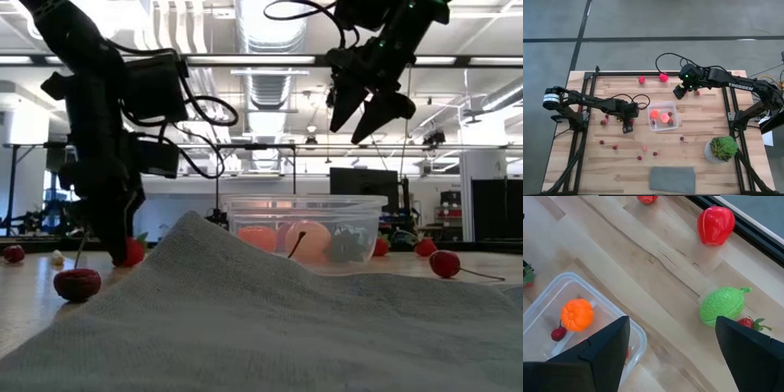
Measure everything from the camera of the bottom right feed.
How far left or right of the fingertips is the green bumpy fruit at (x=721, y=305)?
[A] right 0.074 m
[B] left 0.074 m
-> A
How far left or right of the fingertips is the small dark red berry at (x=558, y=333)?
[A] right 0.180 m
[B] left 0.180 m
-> B
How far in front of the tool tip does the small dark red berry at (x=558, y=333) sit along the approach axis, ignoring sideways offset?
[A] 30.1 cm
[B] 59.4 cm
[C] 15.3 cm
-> C
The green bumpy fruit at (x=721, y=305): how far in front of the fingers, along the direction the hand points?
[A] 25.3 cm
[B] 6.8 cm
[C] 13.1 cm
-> C
